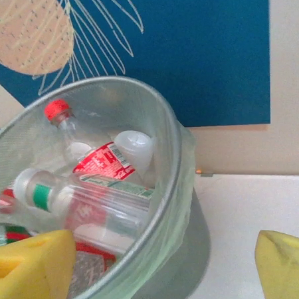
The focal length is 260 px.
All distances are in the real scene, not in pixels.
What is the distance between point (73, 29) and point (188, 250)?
1.228ft

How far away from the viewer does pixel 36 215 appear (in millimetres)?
277

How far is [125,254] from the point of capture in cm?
18.2

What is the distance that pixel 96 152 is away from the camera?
29.0cm

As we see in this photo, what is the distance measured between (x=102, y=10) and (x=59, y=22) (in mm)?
61

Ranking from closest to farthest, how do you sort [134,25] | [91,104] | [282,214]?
1. [134,25]
2. [91,104]
3. [282,214]

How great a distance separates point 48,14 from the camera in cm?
30.9

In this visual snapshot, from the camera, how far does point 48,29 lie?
32.8 centimetres

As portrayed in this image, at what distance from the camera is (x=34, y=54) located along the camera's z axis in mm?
370

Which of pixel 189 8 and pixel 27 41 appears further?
pixel 27 41

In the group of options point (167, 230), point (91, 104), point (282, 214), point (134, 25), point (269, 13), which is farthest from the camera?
point (282, 214)

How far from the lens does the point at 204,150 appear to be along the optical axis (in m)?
0.467

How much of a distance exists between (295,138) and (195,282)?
271 mm

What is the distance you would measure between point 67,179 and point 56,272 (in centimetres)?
19.7

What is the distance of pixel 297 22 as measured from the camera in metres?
0.246

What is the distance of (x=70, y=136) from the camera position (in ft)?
1.014

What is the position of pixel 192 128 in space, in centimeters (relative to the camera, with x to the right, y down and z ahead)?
(7.0, -3.4, 42.4)

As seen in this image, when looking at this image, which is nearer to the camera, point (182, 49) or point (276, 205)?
point (182, 49)

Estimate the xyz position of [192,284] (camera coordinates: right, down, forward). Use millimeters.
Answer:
(68, 214, 409)

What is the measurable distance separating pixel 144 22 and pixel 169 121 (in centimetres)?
12.8

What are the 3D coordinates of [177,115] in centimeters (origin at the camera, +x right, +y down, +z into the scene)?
(4.3, -5.2, 40.6)

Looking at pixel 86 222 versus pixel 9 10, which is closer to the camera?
pixel 86 222

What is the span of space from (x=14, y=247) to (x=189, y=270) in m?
0.396
